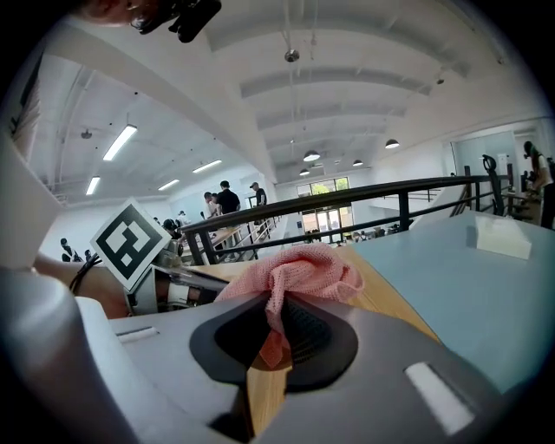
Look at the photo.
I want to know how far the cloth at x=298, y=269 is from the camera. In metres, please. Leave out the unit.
0.1

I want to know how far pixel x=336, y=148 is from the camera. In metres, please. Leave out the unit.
5.9

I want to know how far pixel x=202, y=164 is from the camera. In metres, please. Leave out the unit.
5.2

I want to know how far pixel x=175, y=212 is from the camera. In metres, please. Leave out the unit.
5.8

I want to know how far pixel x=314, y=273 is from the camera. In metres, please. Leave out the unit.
0.1

